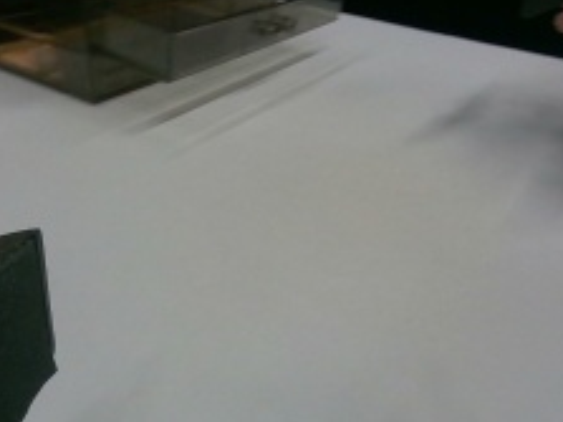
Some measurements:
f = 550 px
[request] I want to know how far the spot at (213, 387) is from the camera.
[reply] 18.8 cm.
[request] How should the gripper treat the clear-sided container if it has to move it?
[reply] Grip it gently and move it slowly, since its see-through walls look like they could crack or scratch.
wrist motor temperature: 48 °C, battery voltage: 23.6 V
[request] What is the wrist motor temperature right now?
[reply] The wrist motor is at 48 °C.
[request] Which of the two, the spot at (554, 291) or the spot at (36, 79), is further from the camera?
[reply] The spot at (36, 79).
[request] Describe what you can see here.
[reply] A see-through box-like container sits at the top left of a mostly bare white surface, with a dark gripper part at the left edge and a blurry shadow on the right.
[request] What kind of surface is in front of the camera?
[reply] It's a plain, smooth white surface, like a tabletop.
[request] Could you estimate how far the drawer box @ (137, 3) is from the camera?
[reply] 38.5 cm.
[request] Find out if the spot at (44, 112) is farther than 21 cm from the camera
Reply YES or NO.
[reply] YES.
